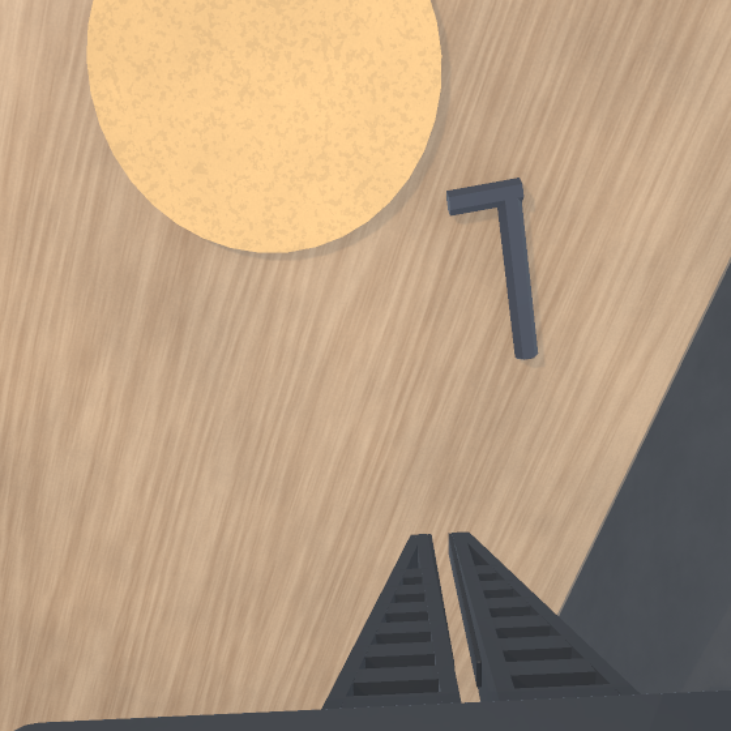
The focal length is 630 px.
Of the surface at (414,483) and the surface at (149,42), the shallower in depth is the surface at (149,42).
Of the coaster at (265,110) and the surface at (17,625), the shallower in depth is the coaster at (265,110).
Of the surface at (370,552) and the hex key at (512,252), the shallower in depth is the hex key at (512,252).
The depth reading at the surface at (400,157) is 184 mm.
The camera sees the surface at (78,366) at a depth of 206 mm.
